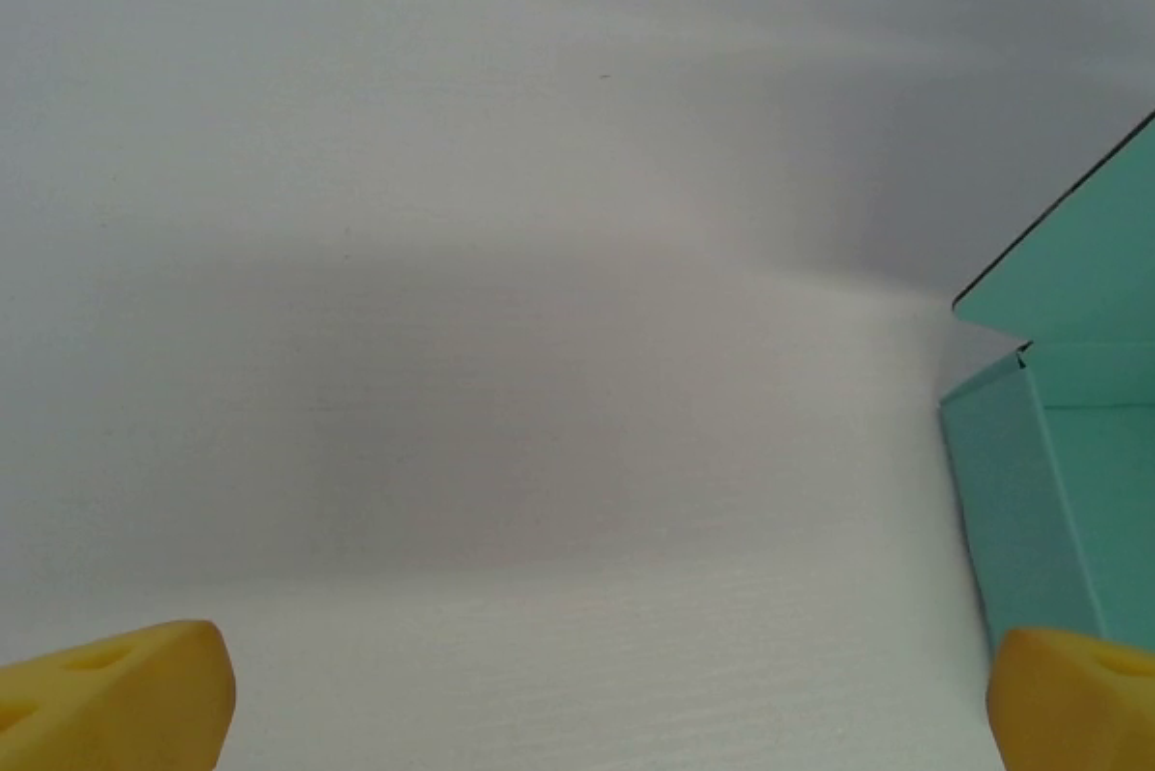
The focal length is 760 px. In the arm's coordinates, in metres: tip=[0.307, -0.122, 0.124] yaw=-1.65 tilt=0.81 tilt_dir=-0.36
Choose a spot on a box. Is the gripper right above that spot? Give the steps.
Box: at (1092, 441)
Spot straight below the gripper: (506, 644)
Offset right in the picture ≈ 0.191 m
Offset up in the picture ≈ 0.063 m
Picture right, in the arm's axes = (cos(yaw), sin(yaw)) = (cos(-1.65), sin(-1.65)) = (-0.079, -0.997)
Picture up, in the arm's axes = (-sin(yaw), cos(yaw)) = (0.997, -0.079)
Move = offset right × picture right + offset up × picture up = 0.191 × (-0.079, -0.997) + 0.063 × (0.997, -0.079) = (0.048, -0.195) m
New position = tip + move = (0.307, -0.122) + (0.048, -0.195) = (0.355, -0.317) m
Distance to move = √(0.048² + (-0.195)²) = 0.201 m
Lined up (within 0.02 m)? 0.201 ≥ 0.02, so no
